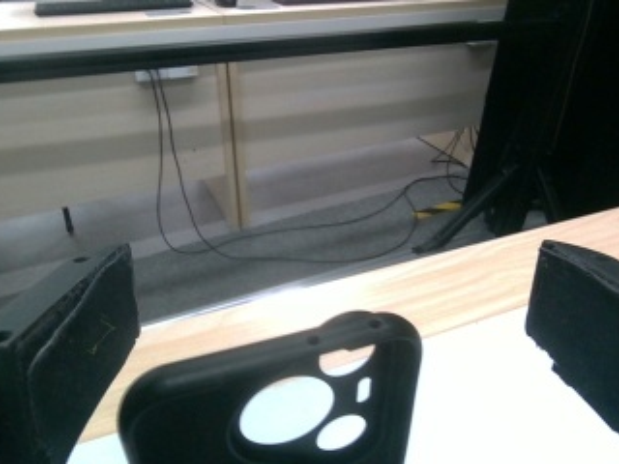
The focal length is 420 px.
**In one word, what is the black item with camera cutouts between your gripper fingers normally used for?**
Protection

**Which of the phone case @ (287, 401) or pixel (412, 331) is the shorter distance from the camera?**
pixel (412, 331)

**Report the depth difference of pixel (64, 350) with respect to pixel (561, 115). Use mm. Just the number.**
-1241

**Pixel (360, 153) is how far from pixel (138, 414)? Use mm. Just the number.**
2174

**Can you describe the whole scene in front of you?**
A black phone case with camera cutouts is in front of me between my two dark gripper fingers, above a white surface with a light wood-coloured strip along it. Beyond it are pale desks with panels, a dark horizontal bar, and loose black cables hanging down and trailing across a grey floor. A piece of yellow and black striped material lies on the floor near a dark stand on the right.

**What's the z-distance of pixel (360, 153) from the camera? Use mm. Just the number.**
2194

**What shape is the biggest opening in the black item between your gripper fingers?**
The biggest opening is round.

